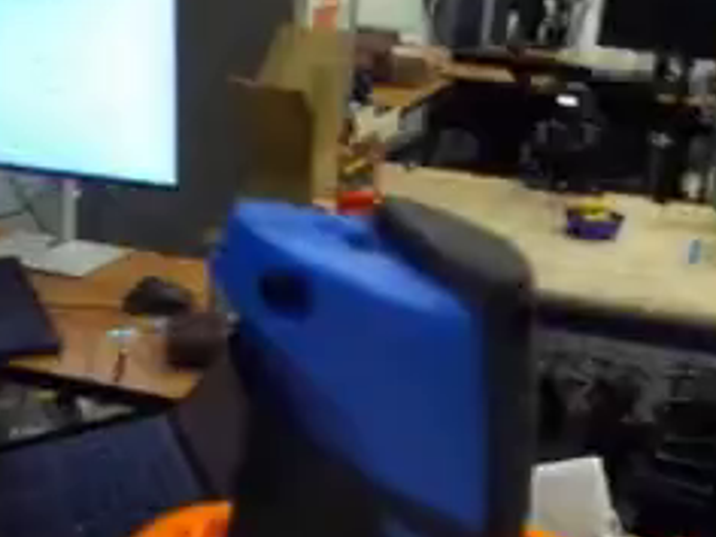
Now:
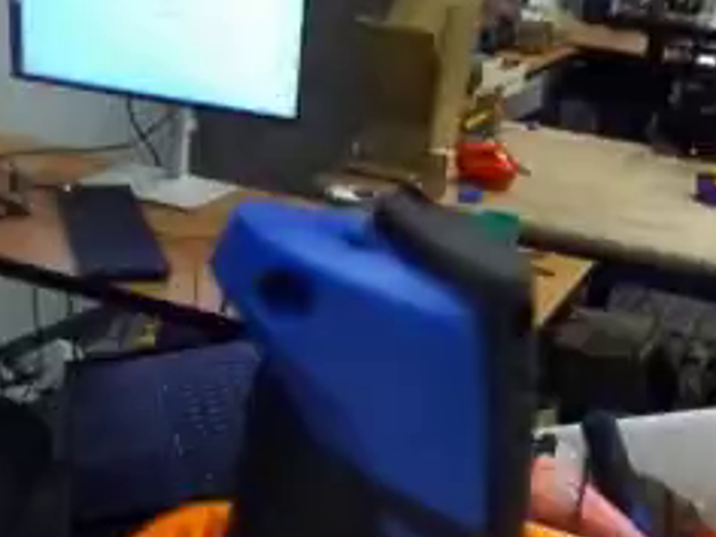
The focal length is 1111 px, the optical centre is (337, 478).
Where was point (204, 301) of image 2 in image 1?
[100, 374]
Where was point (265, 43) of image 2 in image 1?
[142, 117]
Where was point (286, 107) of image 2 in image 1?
[166, 175]
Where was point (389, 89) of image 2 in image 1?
[268, 145]
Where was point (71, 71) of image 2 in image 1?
out of view
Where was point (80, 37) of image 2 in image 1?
out of view
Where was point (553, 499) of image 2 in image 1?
out of view
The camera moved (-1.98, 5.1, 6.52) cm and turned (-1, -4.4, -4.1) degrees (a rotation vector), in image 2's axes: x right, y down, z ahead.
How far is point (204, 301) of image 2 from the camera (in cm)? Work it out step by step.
Same point in image 1: (100, 374)
Lens distortion: small
With the camera's turn undone = (100, 374) rotated by (1, 4.4, 4.1) degrees = (196, 342)
Parallax in y = 342 - 301 = 41 px
Pixels from centre = 342 - 478 = -136 px
Depth = (focal length * move down - pixels from centre * move ahead) / parallax = (1111 * 5.1 - (-136) * 6.52) / 41 = (5666.1 - (-886.72)) / 41 = 6552.82 / 41 = 159.8 cm
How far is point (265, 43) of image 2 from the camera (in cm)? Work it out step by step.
Same point in image 1: (142, 117)
Lens distortion: small
With the camera's turn undone = (142, 117) rotated by (1, 4.4, 4.1) degrees = (255, 89)
Parallax in y = 89 - 43 = 46 px
Pixels from centre = 89 - 478 = -389 px
Depth = (focal length * move down - pixels from centre * move ahead) / parallax = (1111 * 5.1 - (-389) * 6.52) / 46 = (5666.1 - (-2536.28)) / 46 = 8202.38 / 46 = 178.3 cm
